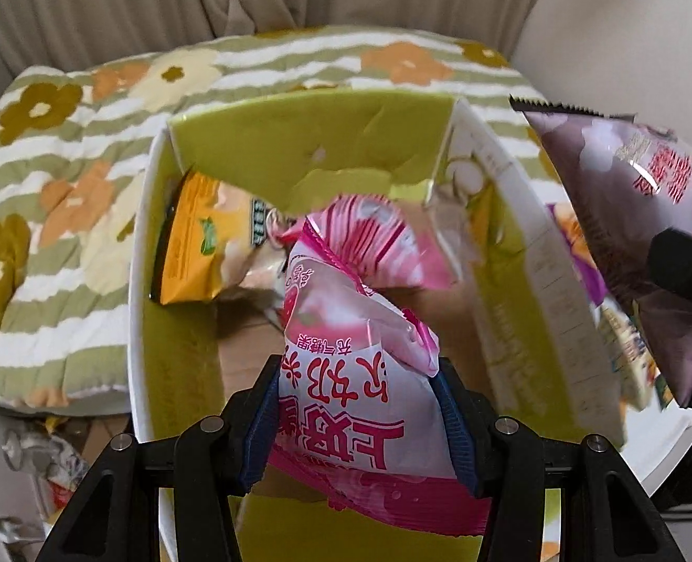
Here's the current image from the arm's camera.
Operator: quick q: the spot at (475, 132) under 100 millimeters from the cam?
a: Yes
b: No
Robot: b: No
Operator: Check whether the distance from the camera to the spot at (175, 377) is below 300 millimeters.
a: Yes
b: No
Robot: a: Yes
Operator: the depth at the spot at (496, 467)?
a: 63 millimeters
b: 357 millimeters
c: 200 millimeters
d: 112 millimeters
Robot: a: 63 millimeters
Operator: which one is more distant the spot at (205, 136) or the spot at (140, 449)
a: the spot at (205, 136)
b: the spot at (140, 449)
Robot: a: the spot at (205, 136)
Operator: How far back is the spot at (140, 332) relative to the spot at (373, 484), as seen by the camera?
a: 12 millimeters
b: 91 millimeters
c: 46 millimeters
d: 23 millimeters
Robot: c: 46 millimeters
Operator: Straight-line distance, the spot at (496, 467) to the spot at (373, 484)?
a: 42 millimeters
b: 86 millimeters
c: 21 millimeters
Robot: a: 42 millimeters
